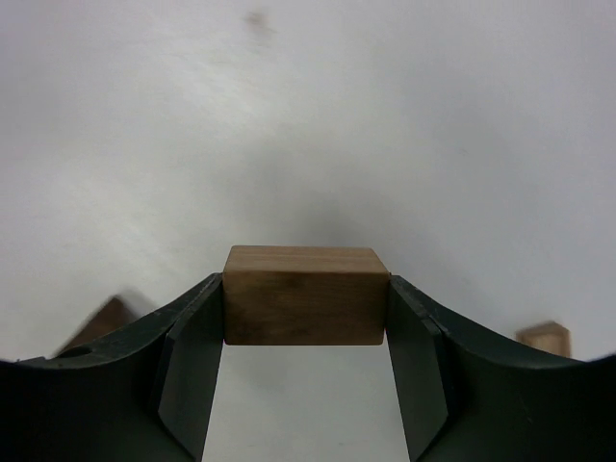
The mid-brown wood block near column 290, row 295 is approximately 4cm in width.
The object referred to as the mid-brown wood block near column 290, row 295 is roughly 6cm long.
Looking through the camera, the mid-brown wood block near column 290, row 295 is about 13cm away.
